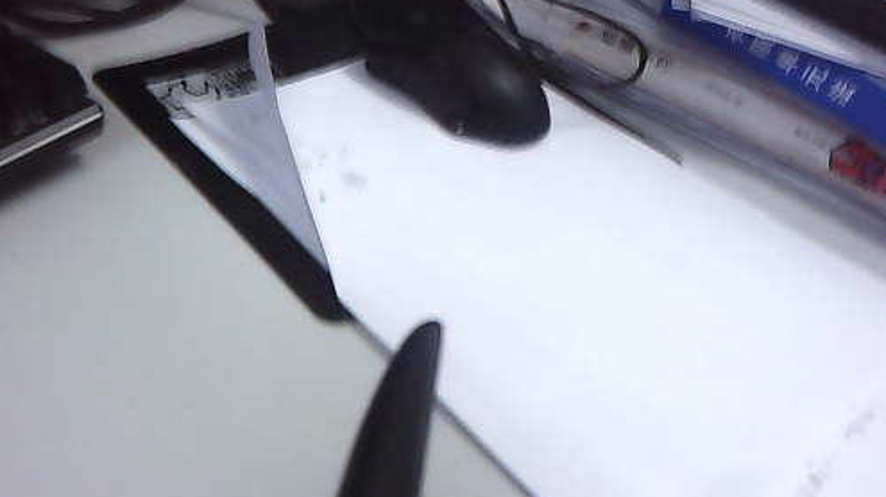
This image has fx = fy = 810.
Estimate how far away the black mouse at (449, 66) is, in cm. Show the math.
True size ~ 5.9 cm
Endpoints: (415, 102), (488, 27)
Apparent size = sqrt((488 - 415)**2 + (102 - 27)**2) = 105 px
Distance = focal length * true size / apparent size = 810 * 5.9 / 105 = 45.5 cm
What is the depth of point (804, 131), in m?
0.464
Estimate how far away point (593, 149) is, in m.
0.444
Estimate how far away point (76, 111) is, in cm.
32.2
